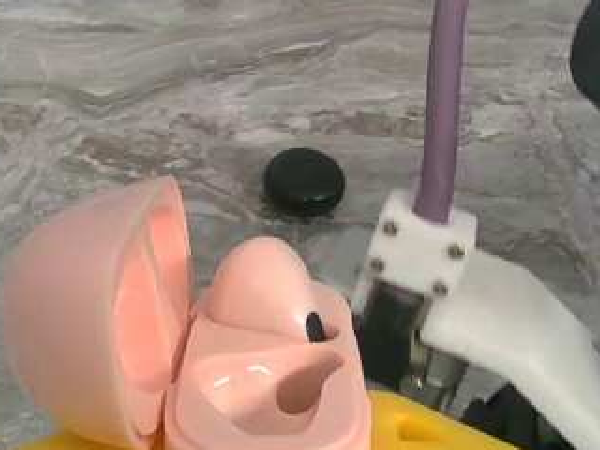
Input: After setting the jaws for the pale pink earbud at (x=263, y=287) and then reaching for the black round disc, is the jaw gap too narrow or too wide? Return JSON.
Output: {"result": "too narrow"}
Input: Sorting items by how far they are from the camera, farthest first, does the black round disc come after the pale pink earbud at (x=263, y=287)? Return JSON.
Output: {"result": "no"}
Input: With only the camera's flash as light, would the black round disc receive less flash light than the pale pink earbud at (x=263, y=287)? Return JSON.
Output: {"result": "yes"}
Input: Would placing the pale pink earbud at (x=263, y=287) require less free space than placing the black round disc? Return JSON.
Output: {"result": "yes"}
